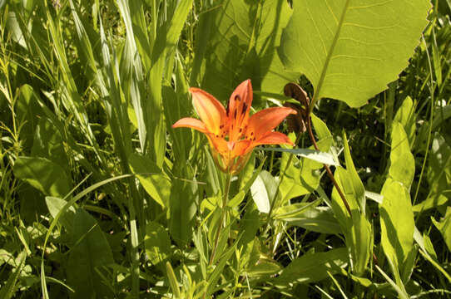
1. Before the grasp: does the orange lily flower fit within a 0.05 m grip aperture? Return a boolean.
False
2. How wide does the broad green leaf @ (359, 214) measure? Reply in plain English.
Maybe 0.024 m.
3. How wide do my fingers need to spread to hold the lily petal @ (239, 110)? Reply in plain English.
I'd put it at 0.016 m.
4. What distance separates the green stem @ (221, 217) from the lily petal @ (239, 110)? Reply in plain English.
Straight line: 0.082 m.
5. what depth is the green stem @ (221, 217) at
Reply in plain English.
The green stem @ (221, 217) sits about 0.512 m away.
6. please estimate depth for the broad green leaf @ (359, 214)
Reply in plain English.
I'd say 0.580 m.
